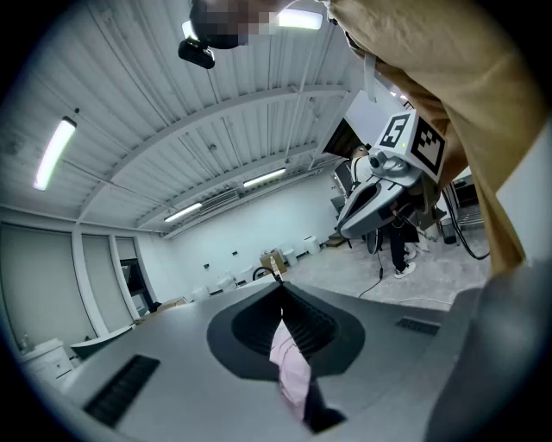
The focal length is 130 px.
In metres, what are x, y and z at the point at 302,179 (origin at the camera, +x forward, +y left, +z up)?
(4.692, -0.871, 1.433)

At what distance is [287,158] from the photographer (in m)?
2.982

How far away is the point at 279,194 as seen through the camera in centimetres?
451.9

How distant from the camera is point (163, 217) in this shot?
302.7 centimetres

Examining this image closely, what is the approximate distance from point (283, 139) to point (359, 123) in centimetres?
163.3

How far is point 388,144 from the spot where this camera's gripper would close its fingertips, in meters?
0.227

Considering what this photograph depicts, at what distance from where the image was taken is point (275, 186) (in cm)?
425.9

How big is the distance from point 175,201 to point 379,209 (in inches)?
143.98

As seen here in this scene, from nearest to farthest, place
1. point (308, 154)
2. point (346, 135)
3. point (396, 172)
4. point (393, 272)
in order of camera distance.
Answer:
1. point (396, 172)
2. point (393, 272)
3. point (346, 135)
4. point (308, 154)

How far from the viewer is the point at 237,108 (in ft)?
4.403

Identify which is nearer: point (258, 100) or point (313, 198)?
point (258, 100)

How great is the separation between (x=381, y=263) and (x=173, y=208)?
4.357m

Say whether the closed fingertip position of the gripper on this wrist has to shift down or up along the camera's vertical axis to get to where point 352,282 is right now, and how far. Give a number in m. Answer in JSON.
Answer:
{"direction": "down", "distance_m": 0.873}

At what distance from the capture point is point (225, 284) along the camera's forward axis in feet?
10.804

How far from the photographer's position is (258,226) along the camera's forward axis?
427.9 cm

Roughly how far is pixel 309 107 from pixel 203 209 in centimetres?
366.1

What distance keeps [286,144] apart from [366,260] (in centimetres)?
303.1

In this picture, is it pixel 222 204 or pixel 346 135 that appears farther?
pixel 222 204

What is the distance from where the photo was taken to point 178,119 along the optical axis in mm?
1190

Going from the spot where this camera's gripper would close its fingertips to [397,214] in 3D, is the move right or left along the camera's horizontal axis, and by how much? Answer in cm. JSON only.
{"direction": "right", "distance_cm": 15.1}

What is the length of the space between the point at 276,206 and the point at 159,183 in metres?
3.361

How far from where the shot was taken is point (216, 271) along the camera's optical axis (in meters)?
3.902

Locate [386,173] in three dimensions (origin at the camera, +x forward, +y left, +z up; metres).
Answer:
(0.157, -0.163, 0.068)

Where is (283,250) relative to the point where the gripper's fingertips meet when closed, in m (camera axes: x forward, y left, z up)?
(3.962, -0.134, -0.980)

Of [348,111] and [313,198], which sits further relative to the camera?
[313,198]

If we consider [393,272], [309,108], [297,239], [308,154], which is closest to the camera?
[393,272]

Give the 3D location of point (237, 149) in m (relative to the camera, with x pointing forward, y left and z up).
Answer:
(2.377, 0.830, 1.383)
